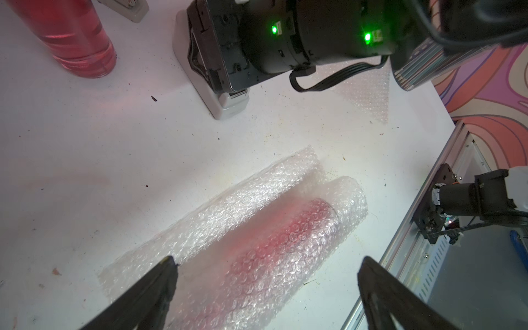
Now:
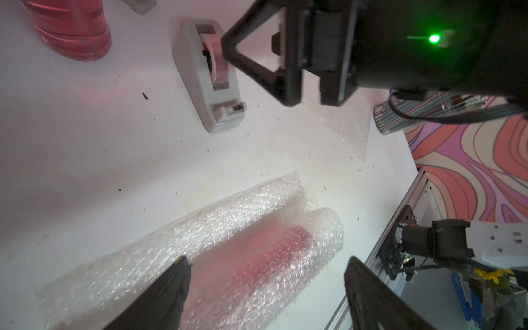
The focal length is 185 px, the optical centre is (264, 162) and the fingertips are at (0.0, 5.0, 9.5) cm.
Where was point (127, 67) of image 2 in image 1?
[134, 75]
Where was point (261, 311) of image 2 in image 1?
[287, 278]
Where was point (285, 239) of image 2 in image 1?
[303, 211]
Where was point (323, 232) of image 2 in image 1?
[343, 200]
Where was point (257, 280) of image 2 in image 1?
[279, 250]
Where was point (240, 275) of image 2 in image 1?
[263, 247]
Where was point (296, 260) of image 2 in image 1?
[316, 229]
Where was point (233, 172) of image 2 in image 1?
[246, 155]
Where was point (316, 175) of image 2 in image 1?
[332, 146]
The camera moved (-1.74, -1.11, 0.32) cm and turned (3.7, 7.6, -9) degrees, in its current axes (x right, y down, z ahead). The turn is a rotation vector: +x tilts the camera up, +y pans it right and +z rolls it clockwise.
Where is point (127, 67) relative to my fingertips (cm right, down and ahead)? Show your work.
Same point in image 1: (134, 75)
Lens distortion: small, but non-square pixels can throw off triangulation
Depth by eye ~ 20.2 cm
Right of the camera ~ -15.0 cm
Down from the camera ~ -9.7 cm
Offset = (right, down, depth) - fingertips = (-15.0, -9.7, 20.2) - (0.0, 5.0, 9.5) = (-15.0, -14.7, 10.7) cm
Between the fingers? no
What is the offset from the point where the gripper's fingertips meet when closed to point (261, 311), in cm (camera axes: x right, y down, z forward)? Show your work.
Same point in image 1: (287, 278)
Lens distortion: small
Without the rotation = (287, 278) rotated by (-3.7, -7.6, 9) degrees = (243, 296)
Shift in x = 243 - 261 = -18 px
Pixels from centre = 243 - 264 = -21 px
Depth = (focal length * move right - pixels from centre * move ahead) / shift = (185 * (-1.74) - (-21) * 0.32) / (-18) = (-321.9 - (-6.72)) / (-18) = -315.18 / (-18) = 17.5 cm
Right of the camera ~ -0.2 cm
Down from the camera ~ 13.3 cm
Offset = (right, down, depth) - fingertips = (-0.2, 13.3, 17.5) - (0.0, 5.0, 9.5) = (-0.2, 8.3, 8.0) cm
Between the fingers? no
